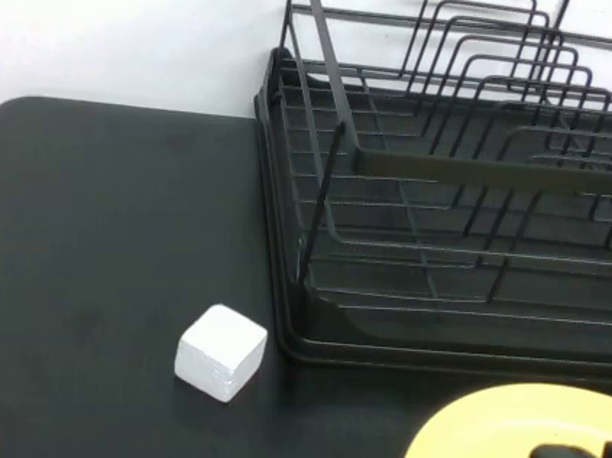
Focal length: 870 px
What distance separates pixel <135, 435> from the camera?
41.7 centimeters
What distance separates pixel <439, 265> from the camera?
56.7 centimeters
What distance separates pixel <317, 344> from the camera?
47.3 centimeters
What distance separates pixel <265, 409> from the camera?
44.6 centimeters
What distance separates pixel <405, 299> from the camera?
52.3 centimeters
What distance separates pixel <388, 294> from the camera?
53.0 centimeters
